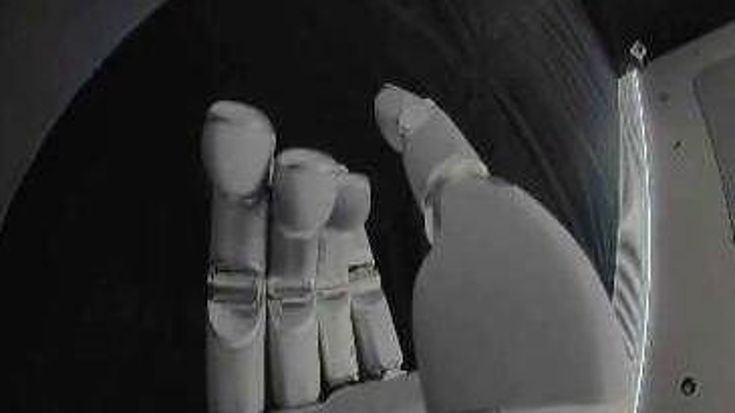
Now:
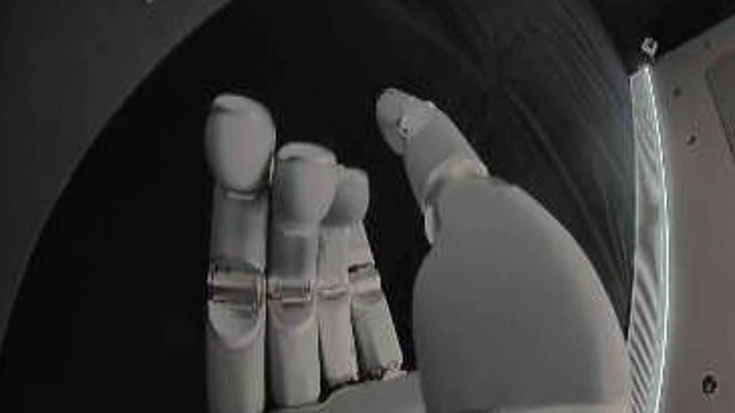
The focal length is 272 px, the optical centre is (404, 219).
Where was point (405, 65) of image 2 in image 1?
[389, 54]
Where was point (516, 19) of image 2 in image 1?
[505, 15]
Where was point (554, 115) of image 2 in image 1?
[540, 113]
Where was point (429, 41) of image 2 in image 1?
[415, 32]
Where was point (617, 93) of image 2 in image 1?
[604, 95]
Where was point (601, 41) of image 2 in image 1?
[590, 43]
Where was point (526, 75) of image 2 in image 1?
[513, 71]
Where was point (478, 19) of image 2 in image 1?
[466, 12]
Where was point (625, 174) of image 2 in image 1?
[610, 175]
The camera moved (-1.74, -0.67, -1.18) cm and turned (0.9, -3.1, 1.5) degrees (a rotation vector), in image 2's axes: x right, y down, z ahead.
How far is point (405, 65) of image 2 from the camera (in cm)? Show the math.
In image 1: (389, 54)
Lens distortion: too large to triangulate
Depth ≈ 78.9 cm
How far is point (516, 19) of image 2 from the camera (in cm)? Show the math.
In image 1: (505, 15)
Lens distortion: too large to triangulate
Depth ≈ 116.0 cm
